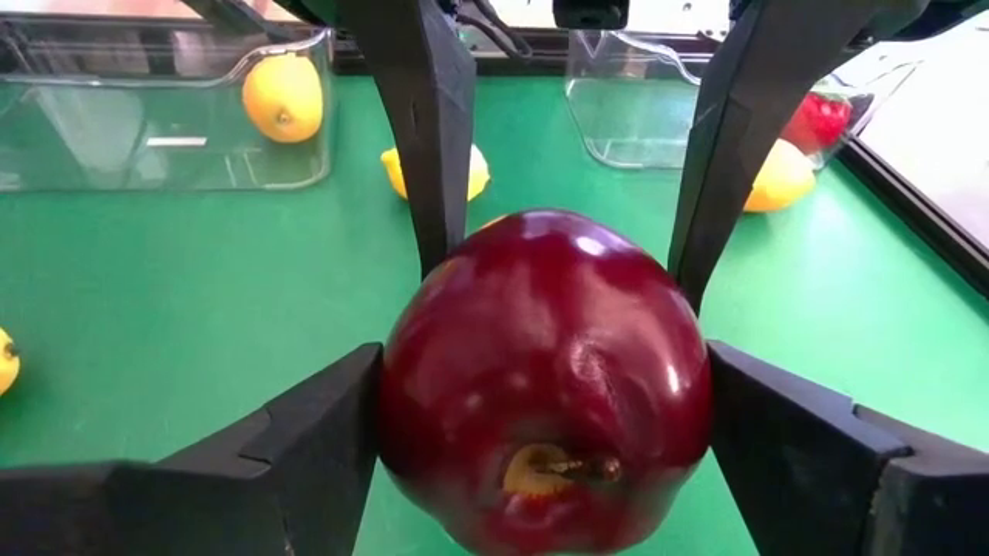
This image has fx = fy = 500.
Q1. After a quarter turn to the left, which edge would the yellow plastic lemon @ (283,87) be closer to, the bottom or top? Format: JSON
A1. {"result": "bottom"}

Q2. Is the sign of range_to(the yellow plastic lemon) minus range_to(the red fruit @ (544,417)) positive or negative? Format: JSON
A2. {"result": "positive"}

Q3. Suppose the image is cut down the middle and the two halves trade places. Would the yellow plastic lemon then sit in the right-hand half? Format: JSON
A3. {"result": "yes"}

Q4. If a cord tied at the lens exactly reached the yellow plastic lemon, would it be too short for the red fruit @ (544,417)? Format: JSON
A4. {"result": "no"}

